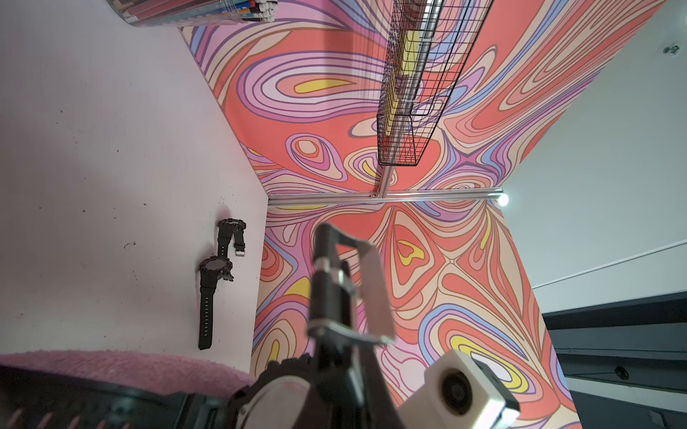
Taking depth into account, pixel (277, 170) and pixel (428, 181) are 564 mm apart.
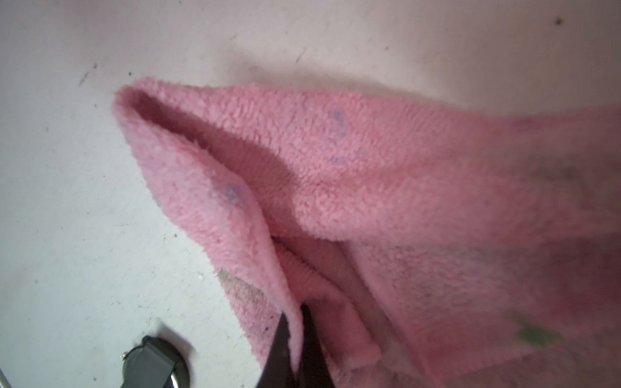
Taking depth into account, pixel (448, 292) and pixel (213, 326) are 113 mm apart.
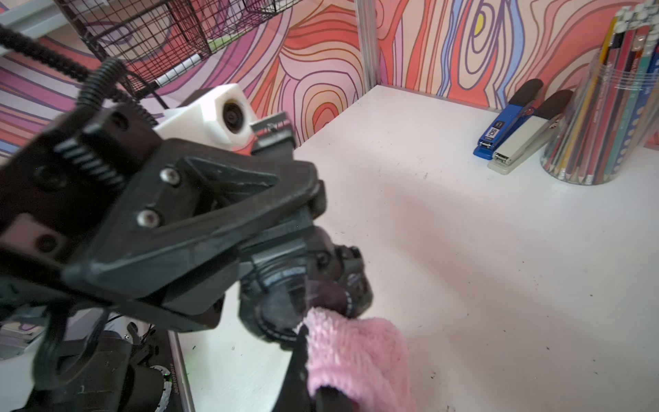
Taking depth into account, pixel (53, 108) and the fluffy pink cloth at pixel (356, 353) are 556 mm apart.
